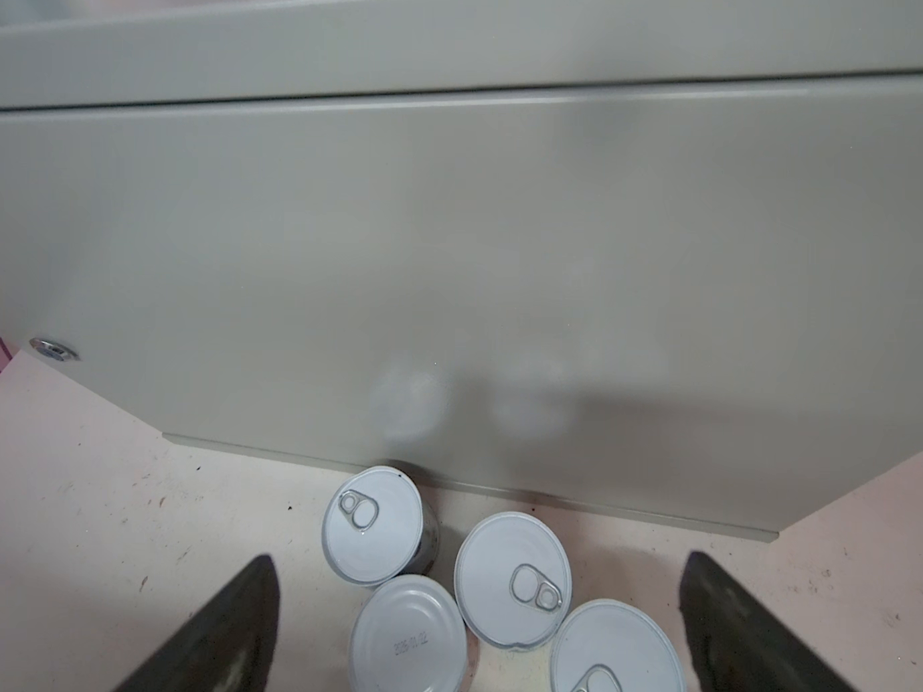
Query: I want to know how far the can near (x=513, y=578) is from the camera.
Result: 28.9 cm
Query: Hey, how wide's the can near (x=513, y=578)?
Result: 7.5 cm
